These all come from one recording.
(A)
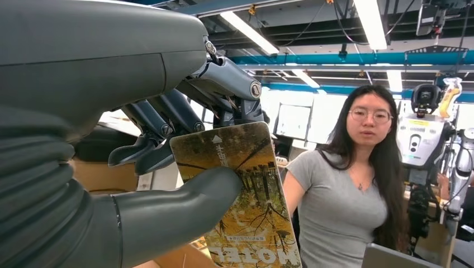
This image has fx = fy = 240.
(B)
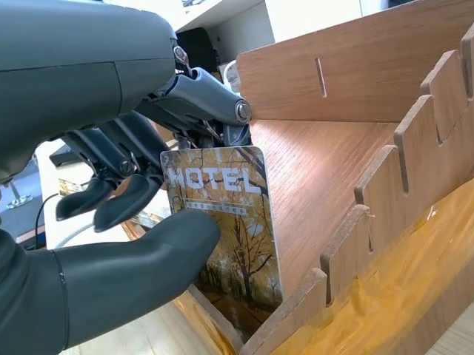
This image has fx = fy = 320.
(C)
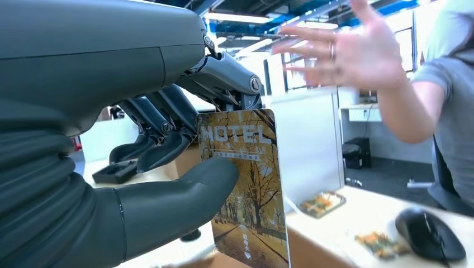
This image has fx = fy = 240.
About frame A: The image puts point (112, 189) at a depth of 93.5cm.
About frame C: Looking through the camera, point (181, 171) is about 86.9cm away.
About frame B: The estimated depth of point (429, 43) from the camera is 19.9cm.
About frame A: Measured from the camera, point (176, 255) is 38.8cm away.
